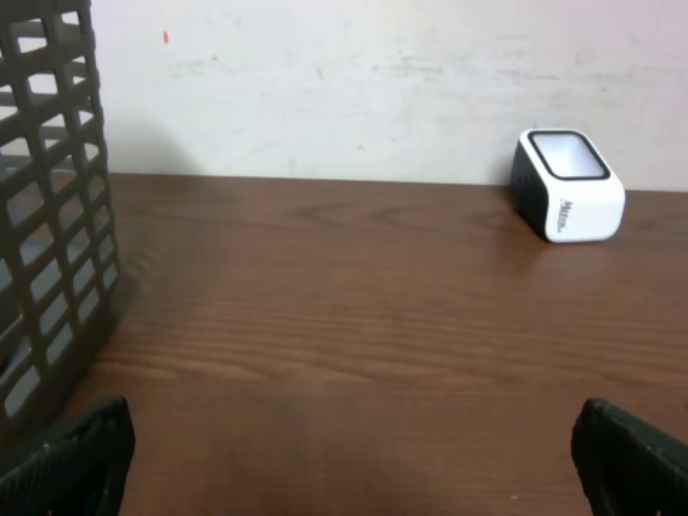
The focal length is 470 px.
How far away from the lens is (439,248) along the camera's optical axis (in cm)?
46.7

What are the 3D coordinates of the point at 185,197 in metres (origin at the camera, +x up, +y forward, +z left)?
(0.072, 0.553, 0.187)

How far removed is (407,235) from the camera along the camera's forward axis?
488 mm

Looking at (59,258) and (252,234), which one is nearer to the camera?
(59,258)

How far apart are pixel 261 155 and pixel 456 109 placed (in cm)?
24.6

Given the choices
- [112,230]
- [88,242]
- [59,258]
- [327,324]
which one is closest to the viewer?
[59,258]

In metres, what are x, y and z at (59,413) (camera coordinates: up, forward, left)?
(-0.097, 0.289, 0.177)

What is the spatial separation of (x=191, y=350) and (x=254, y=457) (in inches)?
4.13

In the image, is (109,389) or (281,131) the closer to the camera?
(109,389)

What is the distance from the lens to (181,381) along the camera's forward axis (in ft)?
1.037

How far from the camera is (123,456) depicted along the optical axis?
0.096m

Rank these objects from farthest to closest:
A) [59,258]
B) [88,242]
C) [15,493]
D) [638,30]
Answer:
[638,30], [88,242], [59,258], [15,493]

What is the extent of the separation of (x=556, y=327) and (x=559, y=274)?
0.268ft

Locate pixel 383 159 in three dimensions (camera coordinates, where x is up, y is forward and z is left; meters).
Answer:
(0.124, 0.590, -0.050)

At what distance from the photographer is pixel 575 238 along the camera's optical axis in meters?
0.481

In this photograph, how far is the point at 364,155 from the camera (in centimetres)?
58.8

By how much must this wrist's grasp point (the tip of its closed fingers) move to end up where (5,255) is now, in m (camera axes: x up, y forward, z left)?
(0.035, 0.116, 0.154)

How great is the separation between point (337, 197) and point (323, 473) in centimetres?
35.5

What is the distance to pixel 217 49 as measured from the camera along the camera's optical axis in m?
0.524

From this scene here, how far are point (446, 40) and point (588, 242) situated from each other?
0.886 feet

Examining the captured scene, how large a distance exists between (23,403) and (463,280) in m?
0.336

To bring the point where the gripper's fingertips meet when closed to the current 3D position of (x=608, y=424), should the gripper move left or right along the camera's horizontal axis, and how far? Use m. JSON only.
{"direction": "right", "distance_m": 0.048}

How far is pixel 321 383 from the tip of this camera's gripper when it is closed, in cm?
22.9

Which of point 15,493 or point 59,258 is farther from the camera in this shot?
point 59,258

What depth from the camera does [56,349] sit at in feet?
0.905

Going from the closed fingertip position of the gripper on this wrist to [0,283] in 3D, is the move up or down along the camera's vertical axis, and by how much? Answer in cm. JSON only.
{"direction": "up", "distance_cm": 2.2}

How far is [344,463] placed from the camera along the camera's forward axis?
0.881 ft
